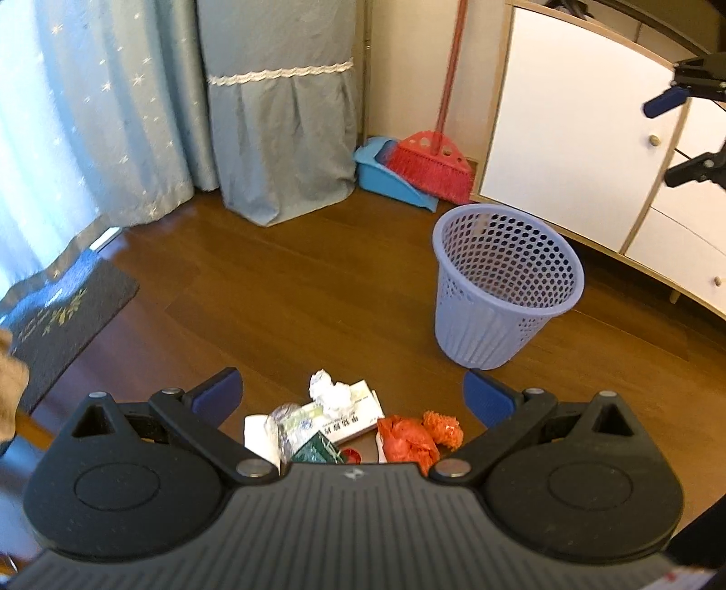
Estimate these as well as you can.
Between the red broom at pixel column 430, row 165 and the flat medicine box at pixel column 351, row 415, which is at greater depth? Reply in plain English.
That would be the red broom.
Find the distance between the wooden floor at pixel column 295, row 291 and the camera. Reply in plain English.
Around 67.1 centimetres.
The blue dustpan at pixel column 385, row 174 is how far from the camera? Reply in plain English.
Estimated at 83.2 centimetres.
Guess how far the orange plastic bag at pixel column 406, row 437 is from the lens. Reply in plain English.
Depth: 42.5 centimetres.
Check whether the distance from the camera to the point at column 110, row 413 is below 5 centimetres.
Nope
